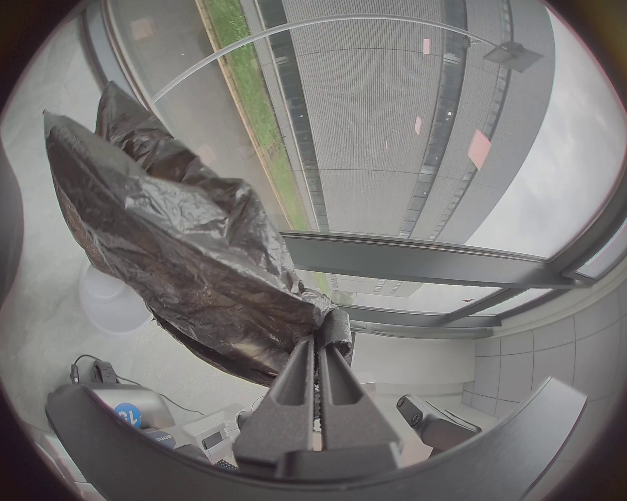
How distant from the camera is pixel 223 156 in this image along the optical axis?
1.609ft

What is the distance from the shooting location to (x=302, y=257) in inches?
30.92

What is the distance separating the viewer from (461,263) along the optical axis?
1.943 feet
